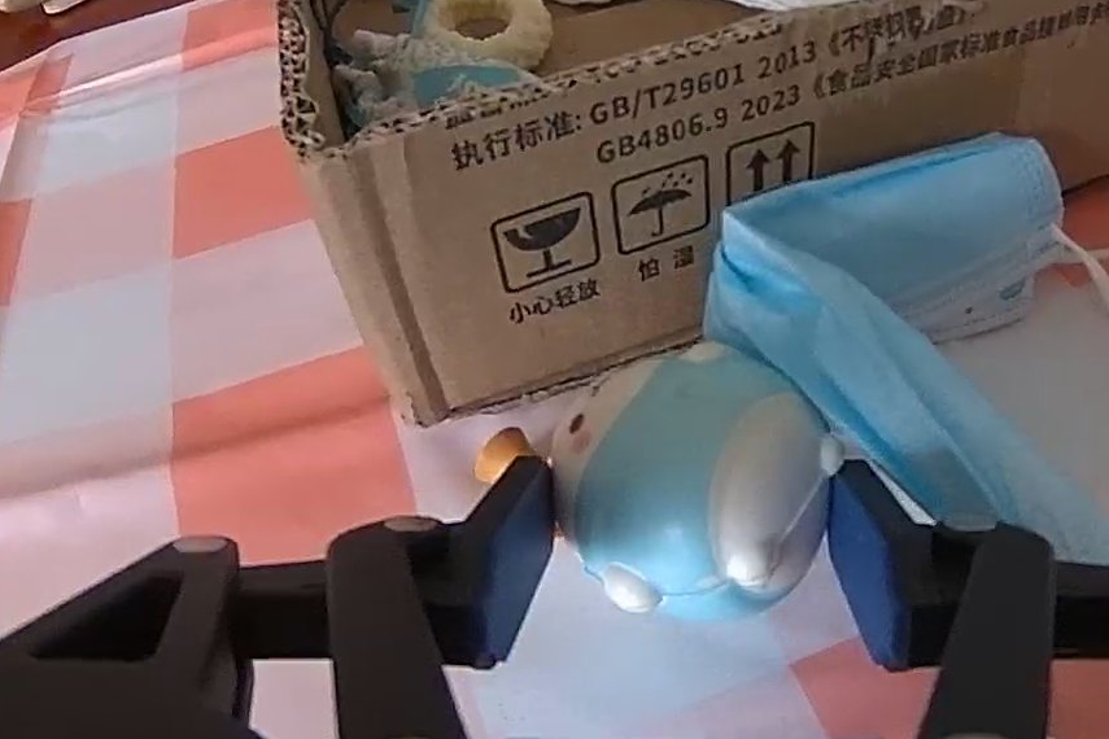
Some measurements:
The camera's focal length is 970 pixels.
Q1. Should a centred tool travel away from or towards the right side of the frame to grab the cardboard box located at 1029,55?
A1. towards

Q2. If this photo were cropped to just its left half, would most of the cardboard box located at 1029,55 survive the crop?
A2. no

